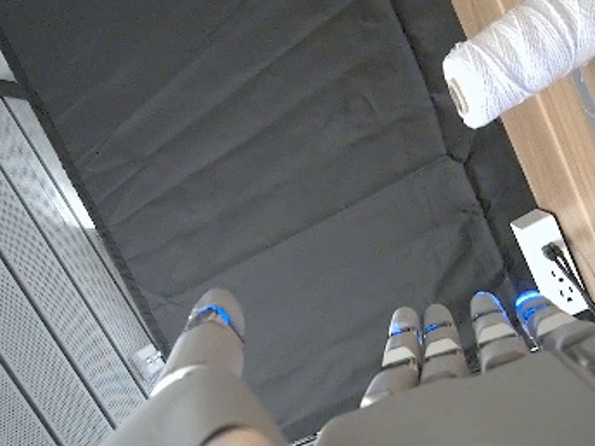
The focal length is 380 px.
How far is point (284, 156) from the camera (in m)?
0.76
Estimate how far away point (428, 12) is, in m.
0.62
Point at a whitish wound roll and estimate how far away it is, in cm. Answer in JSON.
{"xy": [569, 19], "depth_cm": 22.5}
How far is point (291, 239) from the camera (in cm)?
78.6
